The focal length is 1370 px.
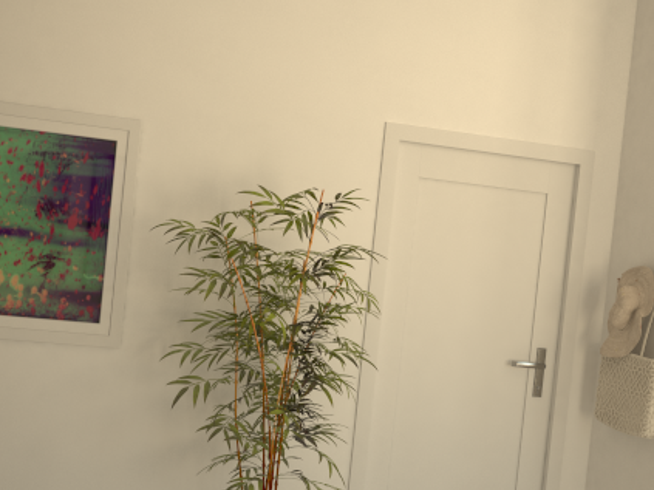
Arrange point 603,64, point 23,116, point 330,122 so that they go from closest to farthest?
point 23,116
point 330,122
point 603,64

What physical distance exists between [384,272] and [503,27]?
1144 mm

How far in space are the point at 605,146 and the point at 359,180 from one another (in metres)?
1.12

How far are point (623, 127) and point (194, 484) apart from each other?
2.38 meters

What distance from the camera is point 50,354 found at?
5199mm

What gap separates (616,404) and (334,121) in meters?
1.63

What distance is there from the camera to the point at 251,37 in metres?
5.42

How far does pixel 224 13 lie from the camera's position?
539 cm

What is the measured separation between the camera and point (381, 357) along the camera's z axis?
18.5 ft

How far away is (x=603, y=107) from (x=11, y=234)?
8.32ft

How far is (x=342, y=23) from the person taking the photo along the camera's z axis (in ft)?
18.1

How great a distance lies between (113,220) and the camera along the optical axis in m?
5.25

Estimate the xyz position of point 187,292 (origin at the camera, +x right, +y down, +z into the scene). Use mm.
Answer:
(-528, 183, 5208)

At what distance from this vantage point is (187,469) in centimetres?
536

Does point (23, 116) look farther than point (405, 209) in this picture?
No

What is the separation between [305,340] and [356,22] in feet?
4.35

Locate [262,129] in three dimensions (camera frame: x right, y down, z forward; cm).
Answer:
(-26, -45, 544)

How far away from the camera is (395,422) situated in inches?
223

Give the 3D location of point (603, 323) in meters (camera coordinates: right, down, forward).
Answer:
(1.19, 0.34, 5.89)

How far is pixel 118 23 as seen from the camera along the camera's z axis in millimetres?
5267

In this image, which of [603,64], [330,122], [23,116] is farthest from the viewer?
[603,64]

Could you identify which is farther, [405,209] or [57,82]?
[405,209]
